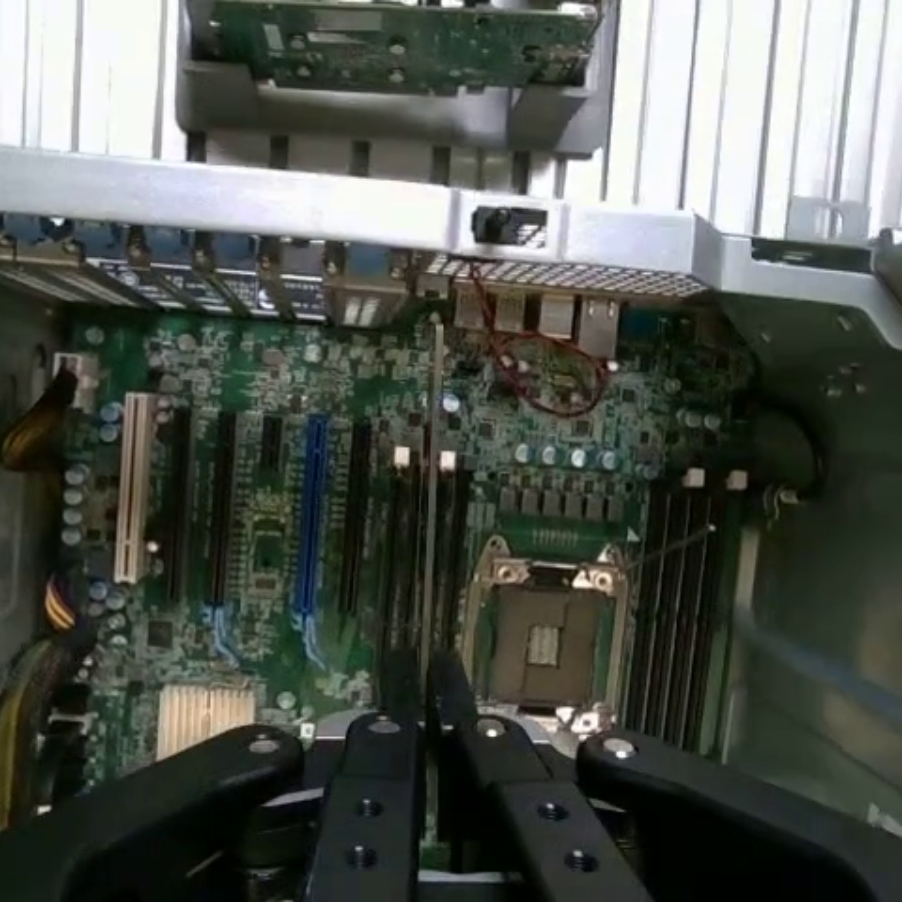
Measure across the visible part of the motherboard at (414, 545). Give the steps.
True size: about 27.6 cm
Edges: (59, 545), (641, 545)
Size in pixels = 641 - 59 = 582 px
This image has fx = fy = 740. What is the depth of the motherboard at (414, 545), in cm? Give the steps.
Depth = focal length * true size / size in pixels = 740 * 27.6 / 582 = 35.1 cm
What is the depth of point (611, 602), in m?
0.356
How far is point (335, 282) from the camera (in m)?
0.236
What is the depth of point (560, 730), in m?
0.355
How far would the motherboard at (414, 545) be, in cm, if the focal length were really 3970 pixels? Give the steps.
Depth = focal length * true size / size in pixels = 3970 * 27.6 / 582 = 188.3 cm
